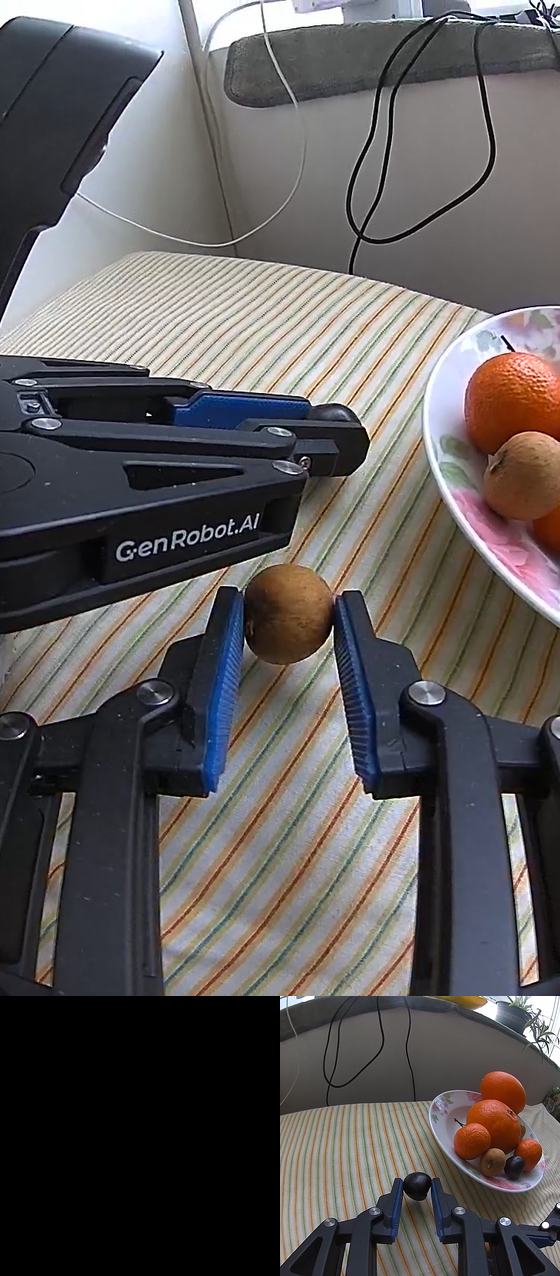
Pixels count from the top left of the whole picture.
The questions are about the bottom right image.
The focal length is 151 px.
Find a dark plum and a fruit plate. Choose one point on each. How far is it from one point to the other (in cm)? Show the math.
Dark plum: at (417, 1186), depth ~ 11.4 cm
Fruit plate: at (444, 1118), depth ~ 18.8 cm
Offset in the image plane ~ 7.5 cm
Depth offset = 18.8 - 11.4 = 7.4 cm
Total distance = sqrt(offset in the image plane**2 + depth offset**2) = sqrt(7.5**2 + 7.4**2) = 10.5 cm
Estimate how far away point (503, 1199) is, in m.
0.145
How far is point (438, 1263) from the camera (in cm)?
9.6
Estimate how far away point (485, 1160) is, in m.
0.129
